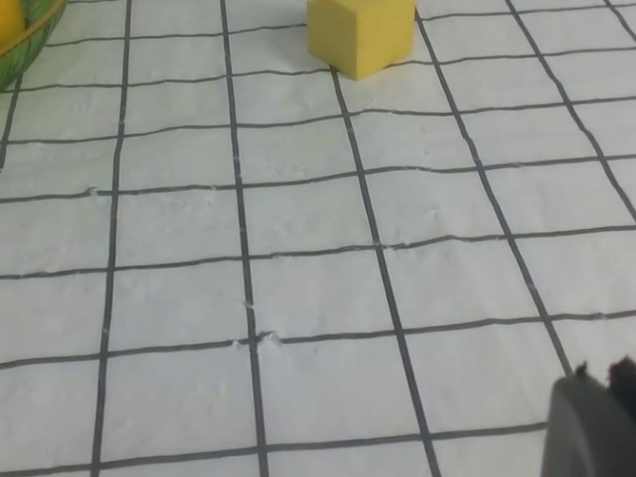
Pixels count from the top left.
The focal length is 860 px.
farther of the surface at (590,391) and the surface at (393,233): The surface at (393,233)
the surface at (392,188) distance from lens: 13.5 inches
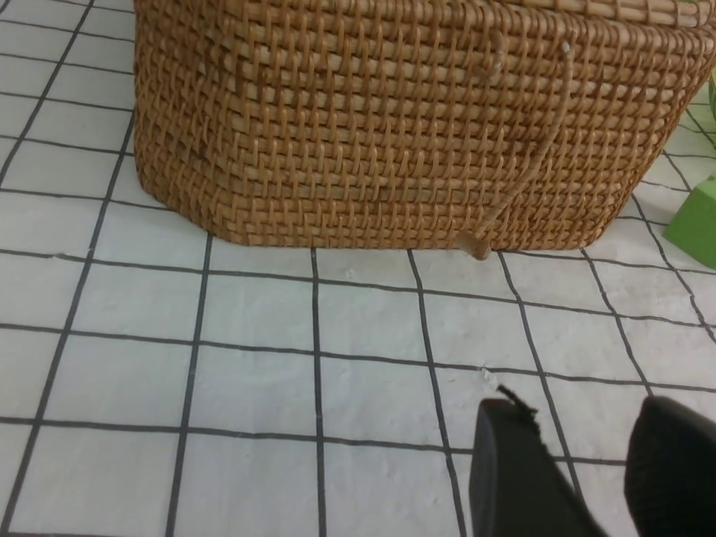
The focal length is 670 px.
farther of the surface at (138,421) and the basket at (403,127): The basket at (403,127)
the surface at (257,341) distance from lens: 11.0 inches
